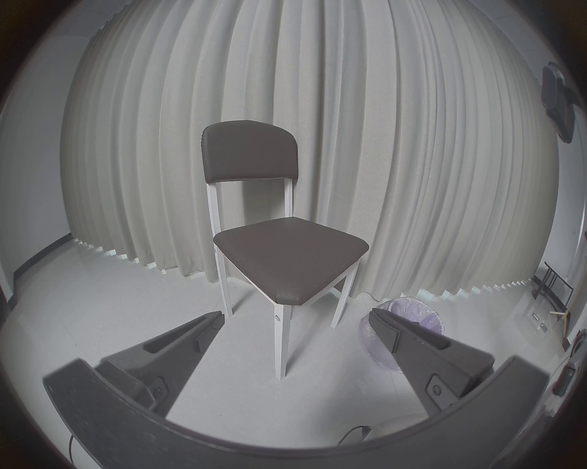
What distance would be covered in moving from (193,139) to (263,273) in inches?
26.98

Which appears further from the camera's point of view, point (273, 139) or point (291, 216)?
point (291, 216)

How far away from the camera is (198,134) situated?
57.7 cm

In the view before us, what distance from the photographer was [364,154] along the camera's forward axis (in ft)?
2.003

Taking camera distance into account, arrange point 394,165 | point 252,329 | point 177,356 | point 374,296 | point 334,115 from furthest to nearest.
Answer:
point 374,296, point 252,329, point 394,165, point 334,115, point 177,356

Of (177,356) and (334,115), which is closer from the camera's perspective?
(177,356)

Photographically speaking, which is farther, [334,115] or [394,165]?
[394,165]

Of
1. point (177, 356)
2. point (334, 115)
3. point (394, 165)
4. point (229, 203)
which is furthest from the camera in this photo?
point (229, 203)

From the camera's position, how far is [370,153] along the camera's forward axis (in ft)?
1.935

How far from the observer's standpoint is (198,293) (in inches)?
31.20

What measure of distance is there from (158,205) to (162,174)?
220 millimetres

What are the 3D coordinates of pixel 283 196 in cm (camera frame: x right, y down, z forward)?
(-4.1, -17.7, 73.8)

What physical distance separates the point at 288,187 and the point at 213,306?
705mm

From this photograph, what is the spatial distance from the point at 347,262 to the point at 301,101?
2.118 ft

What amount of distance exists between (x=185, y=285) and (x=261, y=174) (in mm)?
809

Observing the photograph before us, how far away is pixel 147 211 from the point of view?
74.6 centimetres

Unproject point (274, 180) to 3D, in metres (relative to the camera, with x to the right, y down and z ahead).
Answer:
(-0.081, -0.251, 0.723)

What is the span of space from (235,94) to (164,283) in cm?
111.6

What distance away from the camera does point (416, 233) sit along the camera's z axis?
64.0 cm

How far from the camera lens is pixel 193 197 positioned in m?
0.670

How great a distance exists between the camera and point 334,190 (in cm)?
62.2

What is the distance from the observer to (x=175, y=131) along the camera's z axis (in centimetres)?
57.2

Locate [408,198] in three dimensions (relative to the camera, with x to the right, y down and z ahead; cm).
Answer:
(51.4, -15.8, 58.9)
